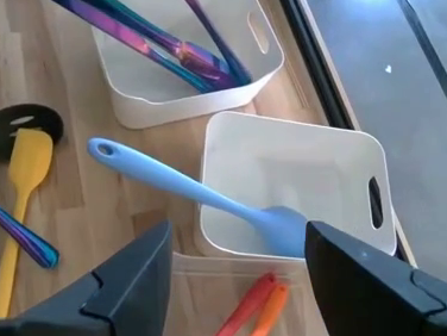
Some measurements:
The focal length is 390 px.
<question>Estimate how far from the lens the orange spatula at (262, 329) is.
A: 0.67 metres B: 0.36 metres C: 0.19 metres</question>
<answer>B</answer>
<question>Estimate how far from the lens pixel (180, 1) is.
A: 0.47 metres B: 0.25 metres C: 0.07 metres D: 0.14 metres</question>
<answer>A</answer>
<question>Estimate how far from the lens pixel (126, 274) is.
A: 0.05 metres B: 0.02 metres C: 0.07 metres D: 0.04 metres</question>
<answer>C</answer>
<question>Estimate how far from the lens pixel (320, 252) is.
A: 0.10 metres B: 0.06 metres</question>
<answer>A</answer>
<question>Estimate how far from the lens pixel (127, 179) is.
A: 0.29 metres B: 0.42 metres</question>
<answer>B</answer>
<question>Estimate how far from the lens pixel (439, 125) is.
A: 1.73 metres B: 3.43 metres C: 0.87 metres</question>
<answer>A</answer>
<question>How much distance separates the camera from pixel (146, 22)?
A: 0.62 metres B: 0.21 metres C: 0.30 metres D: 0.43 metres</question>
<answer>D</answer>
